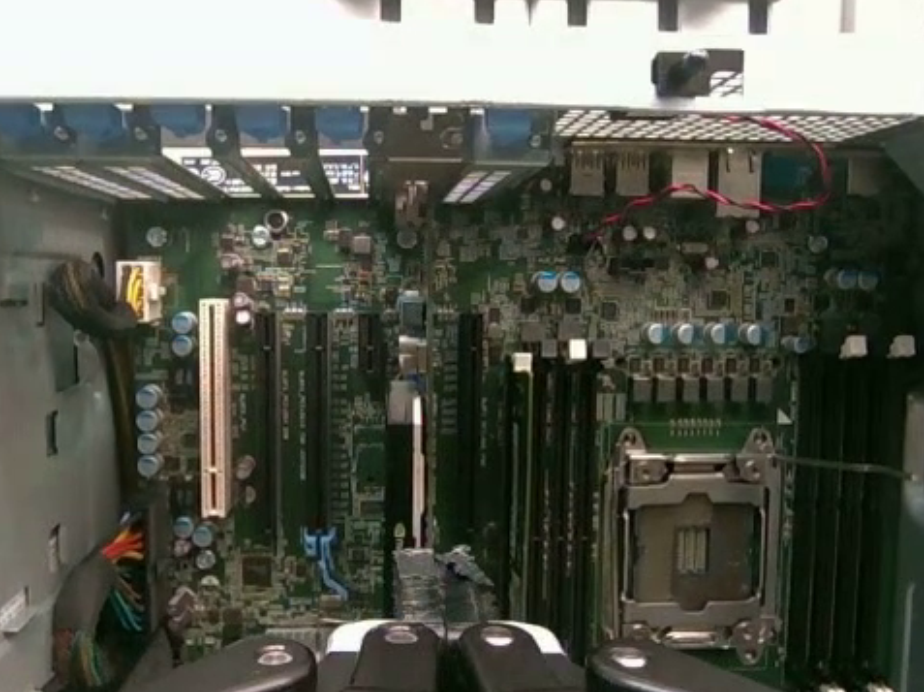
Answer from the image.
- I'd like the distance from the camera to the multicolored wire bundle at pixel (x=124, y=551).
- 27.8 cm
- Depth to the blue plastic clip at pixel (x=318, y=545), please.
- 30.7 cm
